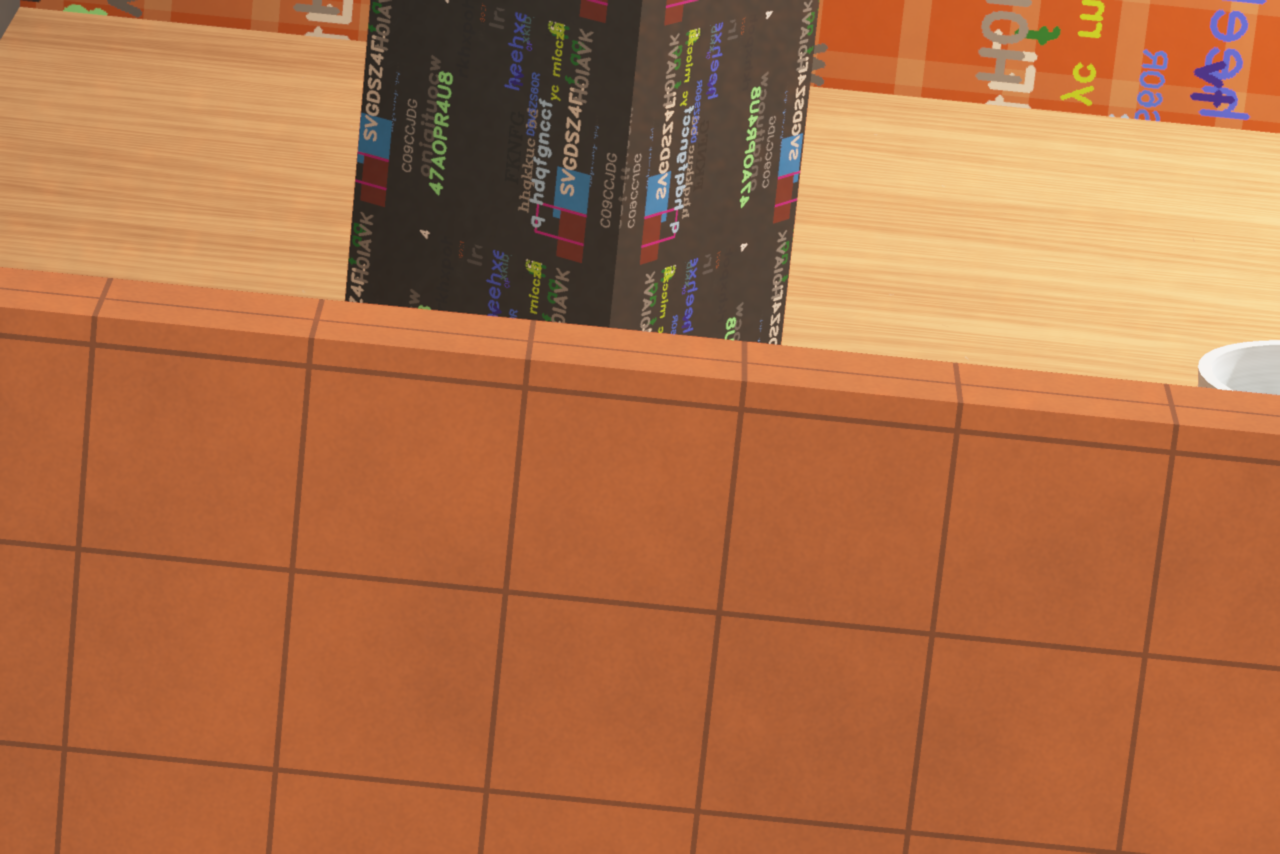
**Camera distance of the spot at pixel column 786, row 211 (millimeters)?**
1179 mm

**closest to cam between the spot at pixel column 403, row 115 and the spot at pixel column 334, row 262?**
the spot at pixel column 403, row 115

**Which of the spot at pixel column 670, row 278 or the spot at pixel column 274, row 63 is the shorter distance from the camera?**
the spot at pixel column 670, row 278

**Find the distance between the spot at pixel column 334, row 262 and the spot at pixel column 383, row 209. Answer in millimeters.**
442 mm

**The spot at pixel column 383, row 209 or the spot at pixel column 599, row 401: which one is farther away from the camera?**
the spot at pixel column 383, row 209

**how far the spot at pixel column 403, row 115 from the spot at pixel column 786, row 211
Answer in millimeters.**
92 mm

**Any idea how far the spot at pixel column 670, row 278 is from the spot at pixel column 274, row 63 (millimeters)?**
700 mm

